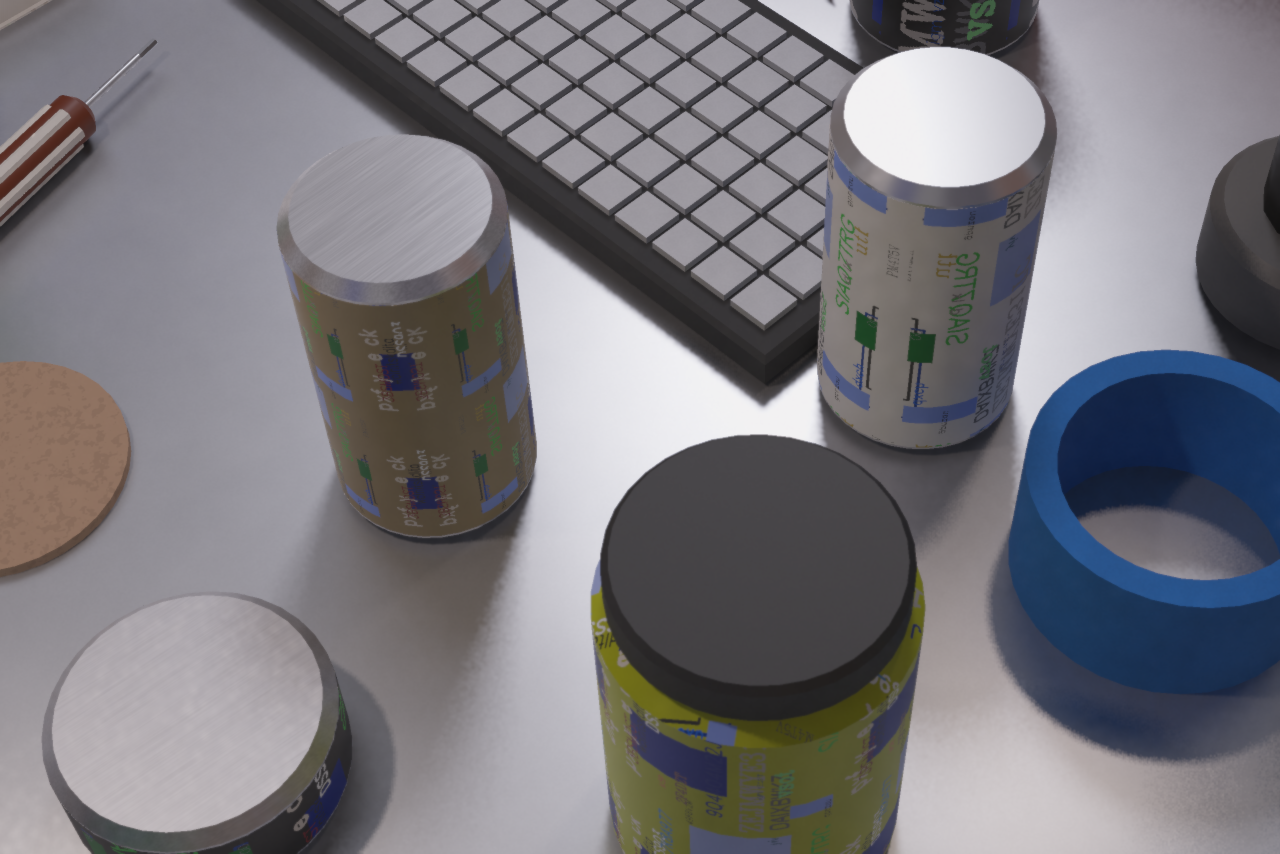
<question>Which is at less depth: the jar at x=756, y=652 or pixel x=1007, y=111?</question>
<answer>the jar at x=756, y=652</answer>
<question>what depth is the can at x=413, y=331 at
Roughly is fine. Write numbers in words.</question>
<answer>twenty-three inches</answer>
<question>How far is pixel x=557, y=205 from me, looking through this camera? Roughly is fine. Write numbers in words.</question>
<answer>twenty-nine inches</answer>
<question>What's the distance from my viewpoint to pixel x=1056, y=193? Roughly is fine. Write numbers in words.</question>
<answer>twenty-nine inches</answer>
<question>How far is pixel x=1014, y=196 from me, looking through this camera? Roughly is fine. Write numbers in words.</question>
<answer>twenty-three inches</answer>
<question>Tell me the distance from the camera to pixel x=485, y=193. Roughly is fine. Write numbers in words.</question>
<answer>twenty-three inches</answer>
<question>At what distance from the camera does pixel x=913, y=52 appear? Roughly is fine. Write numbers in words.</question>
<answer>twenty-four inches</answer>
